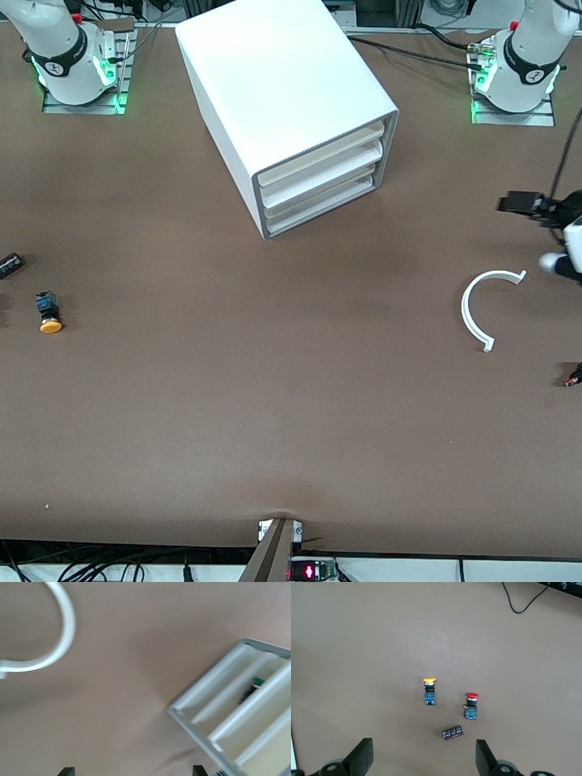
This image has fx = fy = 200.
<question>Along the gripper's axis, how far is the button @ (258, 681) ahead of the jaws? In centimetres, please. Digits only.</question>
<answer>31.8</answer>
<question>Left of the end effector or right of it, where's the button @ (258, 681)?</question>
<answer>right</answer>
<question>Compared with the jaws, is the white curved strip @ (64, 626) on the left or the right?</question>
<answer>left</answer>
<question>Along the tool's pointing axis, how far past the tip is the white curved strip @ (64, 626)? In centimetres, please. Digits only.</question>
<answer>17.9</answer>
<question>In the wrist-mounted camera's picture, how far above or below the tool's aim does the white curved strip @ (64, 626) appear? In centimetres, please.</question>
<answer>up: 16.1</answer>
